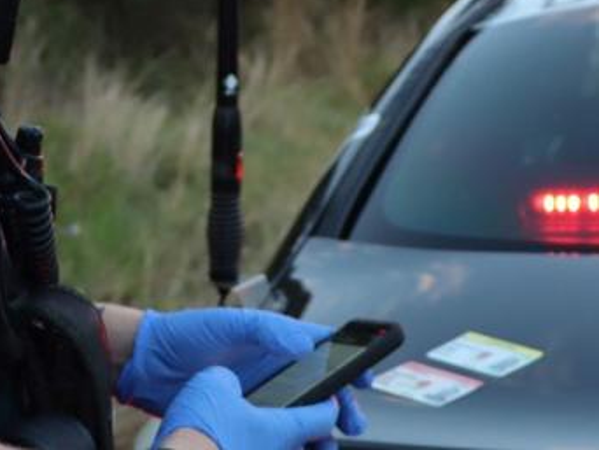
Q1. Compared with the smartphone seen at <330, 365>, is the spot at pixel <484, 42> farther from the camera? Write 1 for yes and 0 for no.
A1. 1

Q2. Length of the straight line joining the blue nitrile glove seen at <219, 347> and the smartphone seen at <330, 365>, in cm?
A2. The Euclidean distance from the blue nitrile glove seen at <219, 347> to the smartphone seen at <330, 365> measures 12 cm.

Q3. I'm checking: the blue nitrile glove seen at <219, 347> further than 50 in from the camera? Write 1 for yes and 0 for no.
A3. 1

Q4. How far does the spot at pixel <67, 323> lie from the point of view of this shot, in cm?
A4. The estimated depth of the spot at pixel <67, 323> from the camera is 150 cm.

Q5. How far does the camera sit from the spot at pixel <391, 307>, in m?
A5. The range from the camera to the spot at pixel <391, 307> is 2.04 m.

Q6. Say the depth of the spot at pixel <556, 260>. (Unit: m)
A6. The z-distance from the camera to the spot at pixel <556, 260> is 2.07 m.

